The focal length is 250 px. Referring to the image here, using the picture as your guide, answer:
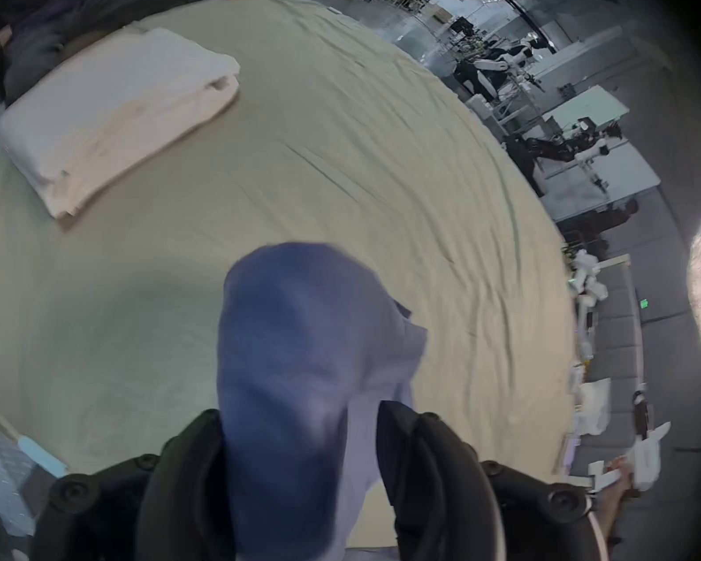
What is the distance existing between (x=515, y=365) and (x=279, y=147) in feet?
1.893

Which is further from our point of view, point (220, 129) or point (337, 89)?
point (337, 89)

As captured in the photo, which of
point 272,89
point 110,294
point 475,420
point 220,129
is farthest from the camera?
point 475,420

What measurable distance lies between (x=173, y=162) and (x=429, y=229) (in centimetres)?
35.6

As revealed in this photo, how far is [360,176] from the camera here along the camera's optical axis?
0.329 meters

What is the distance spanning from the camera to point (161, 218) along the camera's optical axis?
7.31 inches

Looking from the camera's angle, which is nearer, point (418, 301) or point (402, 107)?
point (418, 301)

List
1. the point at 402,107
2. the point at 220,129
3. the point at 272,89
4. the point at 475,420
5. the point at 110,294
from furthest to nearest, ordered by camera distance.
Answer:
the point at 402,107, the point at 475,420, the point at 272,89, the point at 220,129, the point at 110,294

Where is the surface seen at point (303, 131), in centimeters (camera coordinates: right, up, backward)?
(-5.8, 20.4, -30.0)

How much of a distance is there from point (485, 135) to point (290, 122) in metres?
0.822

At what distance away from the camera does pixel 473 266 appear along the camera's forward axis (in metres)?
0.420

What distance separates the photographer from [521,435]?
428mm

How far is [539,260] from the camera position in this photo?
0.688 meters

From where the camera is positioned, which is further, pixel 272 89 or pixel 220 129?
pixel 272 89

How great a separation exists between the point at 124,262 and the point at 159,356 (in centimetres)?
9.0

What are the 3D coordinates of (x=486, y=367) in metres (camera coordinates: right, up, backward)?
(0.239, -0.144, -0.380)

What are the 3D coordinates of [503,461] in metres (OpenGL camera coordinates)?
(0.339, -0.368, -0.374)

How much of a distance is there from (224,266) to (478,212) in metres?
0.507

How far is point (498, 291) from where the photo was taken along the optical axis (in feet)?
1.500

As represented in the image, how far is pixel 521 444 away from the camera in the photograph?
0.423 m

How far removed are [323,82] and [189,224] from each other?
0.358m

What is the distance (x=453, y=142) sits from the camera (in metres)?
0.550

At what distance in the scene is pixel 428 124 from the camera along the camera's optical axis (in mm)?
506
